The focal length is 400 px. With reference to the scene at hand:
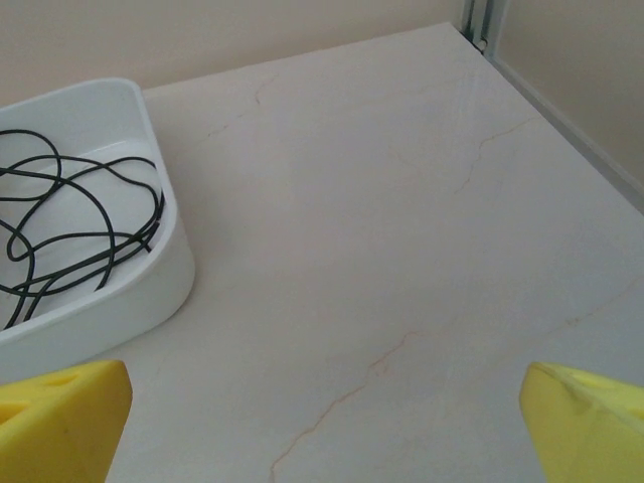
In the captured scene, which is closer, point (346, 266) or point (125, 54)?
point (346, 266)

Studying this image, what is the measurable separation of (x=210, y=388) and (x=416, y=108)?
0.975 ft

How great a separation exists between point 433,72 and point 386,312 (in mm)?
281

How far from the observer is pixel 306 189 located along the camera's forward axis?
0.320m

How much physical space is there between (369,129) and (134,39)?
0.282m

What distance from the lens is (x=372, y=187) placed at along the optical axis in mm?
313

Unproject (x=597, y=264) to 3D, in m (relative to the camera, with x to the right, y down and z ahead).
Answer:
(0.175, 0.014, 0.248)

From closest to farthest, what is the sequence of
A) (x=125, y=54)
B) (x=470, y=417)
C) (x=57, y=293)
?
(x=470, y=417), (x=57, y=293), (x=125, y=54)

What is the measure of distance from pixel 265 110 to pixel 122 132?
0.450 ft

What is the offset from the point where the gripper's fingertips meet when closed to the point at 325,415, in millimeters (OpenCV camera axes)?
(2, 59, 117)

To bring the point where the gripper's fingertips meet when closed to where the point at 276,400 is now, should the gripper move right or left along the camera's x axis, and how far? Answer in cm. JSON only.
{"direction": "left", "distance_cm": 2.6}

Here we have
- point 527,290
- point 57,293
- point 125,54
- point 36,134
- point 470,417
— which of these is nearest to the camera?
point 470,417

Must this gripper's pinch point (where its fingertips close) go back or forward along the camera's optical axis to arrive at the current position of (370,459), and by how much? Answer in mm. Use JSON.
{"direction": "forward", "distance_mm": 102}

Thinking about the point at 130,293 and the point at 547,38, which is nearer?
the point at 130,293

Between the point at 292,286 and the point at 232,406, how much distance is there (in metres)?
0.082

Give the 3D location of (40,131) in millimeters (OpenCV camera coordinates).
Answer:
(-249, -98, 349)

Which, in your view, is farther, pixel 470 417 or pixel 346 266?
pixel 346 266

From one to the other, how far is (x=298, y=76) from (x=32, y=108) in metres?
0.251

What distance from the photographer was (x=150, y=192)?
335 mm

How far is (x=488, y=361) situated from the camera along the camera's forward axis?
21.9cm

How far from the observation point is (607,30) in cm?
33.2

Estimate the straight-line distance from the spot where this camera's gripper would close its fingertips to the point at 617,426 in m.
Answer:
0.056

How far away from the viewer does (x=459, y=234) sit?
27.4 centimetres

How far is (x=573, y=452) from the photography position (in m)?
0.076

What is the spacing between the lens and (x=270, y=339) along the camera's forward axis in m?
0.243

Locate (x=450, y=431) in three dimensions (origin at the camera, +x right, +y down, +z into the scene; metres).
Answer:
(0.066, 0.096, 0.200)

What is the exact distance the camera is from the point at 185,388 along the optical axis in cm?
22.9
